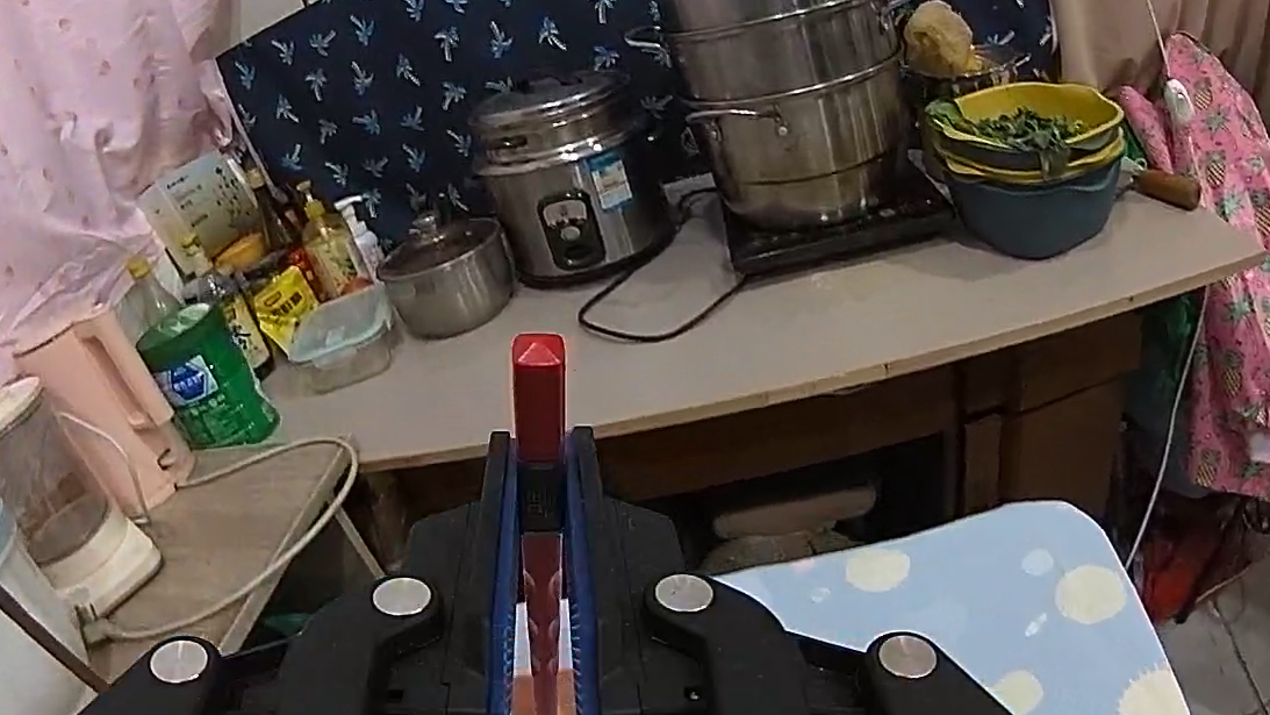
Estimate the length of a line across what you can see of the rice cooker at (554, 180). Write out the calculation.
Actual size: about 22.2 cm
Edge pixels: (491, 196), (650, 156)
Apparent size = sqrt((650 - 491)^2 + (196 - 156)^2) = 164 px
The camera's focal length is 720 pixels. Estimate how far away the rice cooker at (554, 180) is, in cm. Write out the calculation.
Depth = focal length * actual size / apparent size = 720 * 22.2 / 164 = 97.5 cm
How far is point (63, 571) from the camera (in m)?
0.57
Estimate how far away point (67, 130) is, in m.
0.90
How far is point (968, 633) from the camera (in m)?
0.37
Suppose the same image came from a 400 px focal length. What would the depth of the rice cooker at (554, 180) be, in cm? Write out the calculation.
Depth = focal length * actual size / apparent size = 400 * 22.2 / 164 = 54.1 cm
